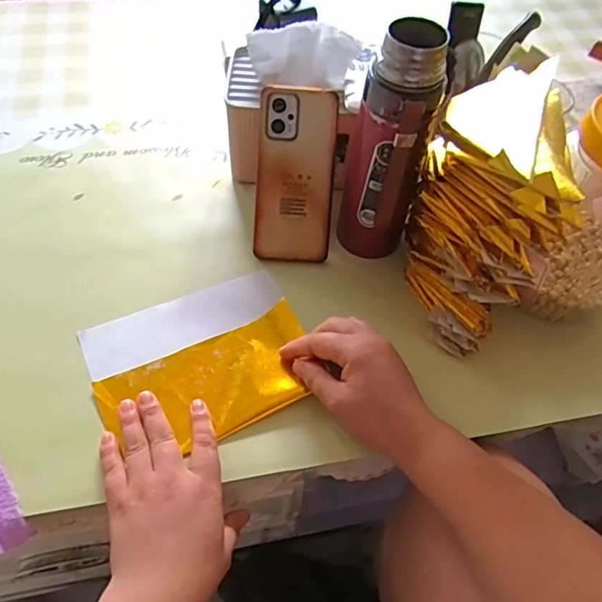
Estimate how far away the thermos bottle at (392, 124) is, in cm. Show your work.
Opposite edges: (425, 18), (353, 254)
True size across the line of sight ≈ 22.0 cm
Size in pixels = √((425 − 353)² + (254 − 18)²) = 247 px
Focal length ≈ 520 px
Depth = focal length × true size / size in pixels = 520 × 22.0 / 247 = 46.3 cm
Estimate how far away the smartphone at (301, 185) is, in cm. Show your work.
Opposite edges: (300, 88), (289, 262)
True size across the line of sight ≈ 17.4 cm
Size in pixels = √((300 − 289)² + (262 − 88)²) = 174 px
Depth = focal length × true size / size in pixels = 520 × 17.4 / 174 = 52.0 cm
